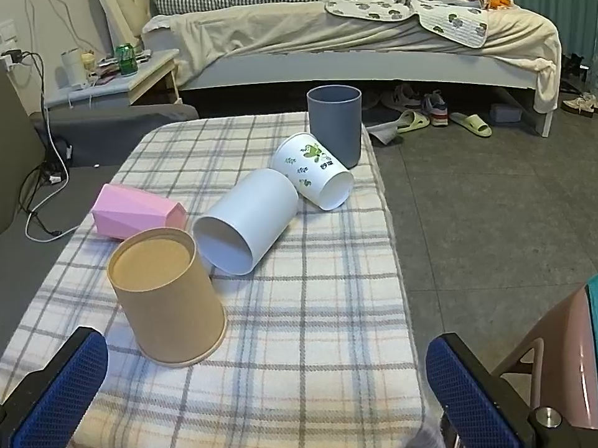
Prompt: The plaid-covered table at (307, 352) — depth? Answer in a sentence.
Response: Measured from the camera, the plaid-covered table is 30.0 centimetres away.

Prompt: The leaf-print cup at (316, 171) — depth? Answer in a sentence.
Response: Measured from the camera, the leaf-print cup at (316, 171) is 42.1 centimetres away.

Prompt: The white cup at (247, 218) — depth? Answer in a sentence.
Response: Measured from the camera, the white cup at (247, 218) is 35.1 centimetres away.

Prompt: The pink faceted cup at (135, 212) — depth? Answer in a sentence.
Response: Measured from the camera, the pink faceted cup at (135, 212) is 40.0 centimetres away.

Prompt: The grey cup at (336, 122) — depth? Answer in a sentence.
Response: Measured from the camera, the grey cup at (336, 122) is 46.4 centimetres away.

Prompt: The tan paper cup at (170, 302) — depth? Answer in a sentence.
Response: Measured from the camera, the tan paper cup at (170, 302) is 26.6 centimetres away.

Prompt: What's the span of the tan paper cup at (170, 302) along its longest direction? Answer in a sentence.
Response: Based on the photo, the length of the tan paper cup at (170, 302) is estimated at 11.7 centimetres.

